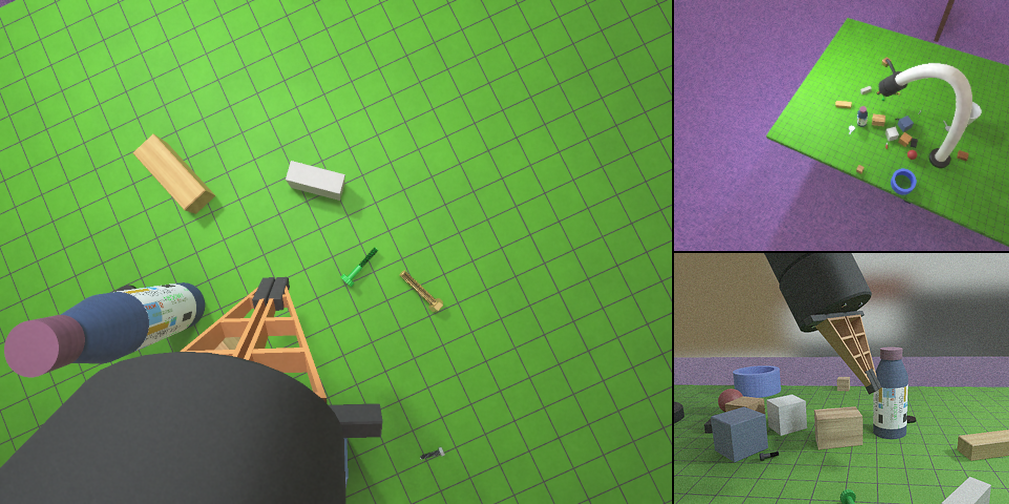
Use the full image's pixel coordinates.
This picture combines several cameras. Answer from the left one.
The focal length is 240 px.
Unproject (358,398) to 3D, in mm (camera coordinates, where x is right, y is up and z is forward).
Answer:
(23, -147, 242)

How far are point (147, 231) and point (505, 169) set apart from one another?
1.237 ft

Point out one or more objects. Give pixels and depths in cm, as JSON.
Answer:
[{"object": "bolt", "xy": [358, 268], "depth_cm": 23.6}, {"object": "bottle", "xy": [103, 328], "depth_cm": 15.0}, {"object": "block", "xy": [315, 179], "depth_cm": 22.5}]

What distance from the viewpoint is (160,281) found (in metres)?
0.251

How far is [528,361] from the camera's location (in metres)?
0.239

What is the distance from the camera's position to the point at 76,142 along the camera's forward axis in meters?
0.258

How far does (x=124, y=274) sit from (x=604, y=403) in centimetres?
50.0

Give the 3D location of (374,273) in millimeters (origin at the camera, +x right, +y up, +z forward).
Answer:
(40, -22, 246)

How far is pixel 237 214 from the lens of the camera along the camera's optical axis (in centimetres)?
25.1

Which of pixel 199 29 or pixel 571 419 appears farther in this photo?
pixel 199 29

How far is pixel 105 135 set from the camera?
25.8 centimetres

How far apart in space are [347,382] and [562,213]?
27.6 centimetres

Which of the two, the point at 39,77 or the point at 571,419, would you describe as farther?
the point at 39,77

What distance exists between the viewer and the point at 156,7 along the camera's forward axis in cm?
26.1

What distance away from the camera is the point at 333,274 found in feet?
0.810

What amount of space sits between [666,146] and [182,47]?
1.680 ft

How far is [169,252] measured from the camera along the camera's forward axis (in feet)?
0.826
